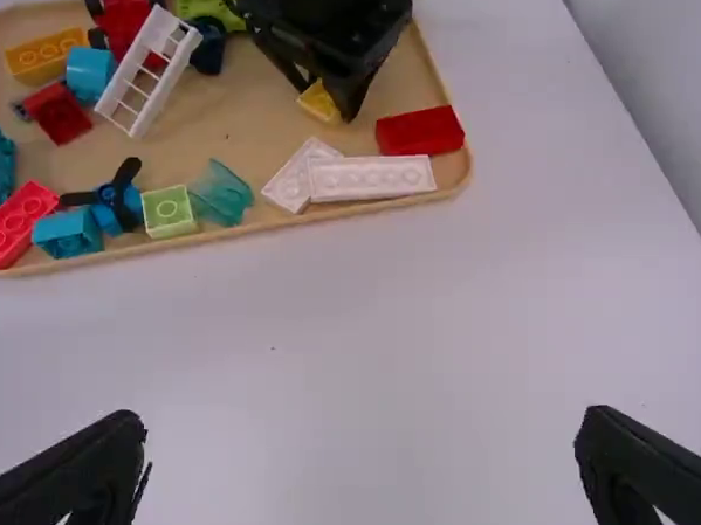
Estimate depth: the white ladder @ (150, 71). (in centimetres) 37.2
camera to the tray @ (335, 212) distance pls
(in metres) 0.344
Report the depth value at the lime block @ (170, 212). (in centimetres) 32.3
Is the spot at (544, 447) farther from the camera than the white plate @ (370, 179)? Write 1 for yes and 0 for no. 0
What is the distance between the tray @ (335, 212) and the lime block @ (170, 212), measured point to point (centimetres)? 11.7
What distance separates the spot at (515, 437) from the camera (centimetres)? 29.2
